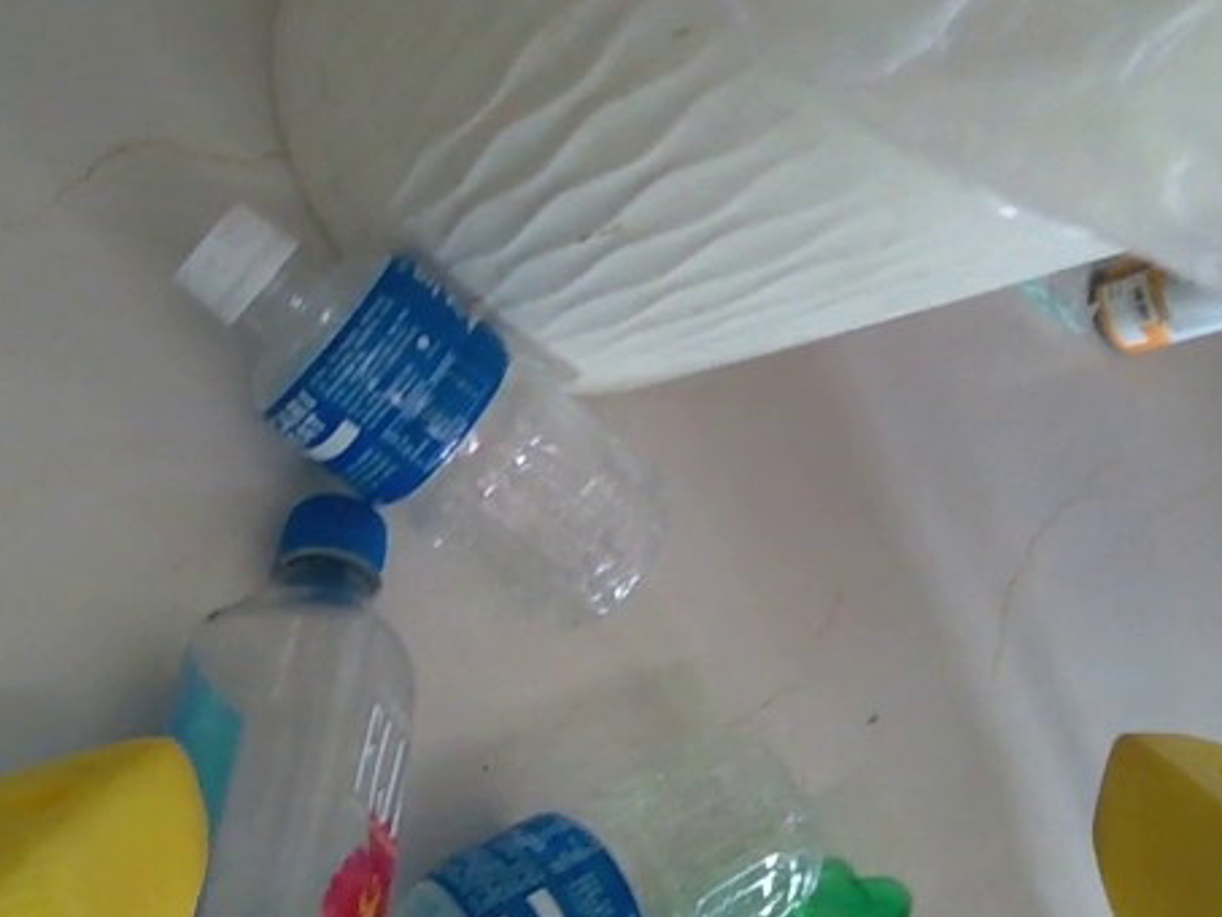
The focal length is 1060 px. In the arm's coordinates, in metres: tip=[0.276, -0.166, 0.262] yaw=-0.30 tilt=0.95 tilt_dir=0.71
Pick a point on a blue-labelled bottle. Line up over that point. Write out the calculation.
Blue-labelled bottle: pixel (400, 387)
Where the gripper would land: (110, 761)
Error right in the image ≈ 0.050 m
Error up in the image ≈ 0.097 m
Image right, in the arm's axes = (cos(yaw), sin(yaw)) = (cos(-0.30), sin(-0.30)) = (0.955, -0.296)
Image up, in the arm's axes = (-sin(yaw), cos(yaw)) = (0.296, 0.955)
Move = error right × image right + error up × image up = 0.050 × (0.955, -0.296) + 0.097 × (0.296, 0.955) = (0.076, 0.078) m
Target = tip + move = (0.276, -0.166) + (0.076, 0.078) = (0.352, -0.088) m
Distance to move = √(0.076² + 0.078²) = 0.109 m
Lined up before moving (within 0.02 m)? 0.109 ≥ 0.02, so no
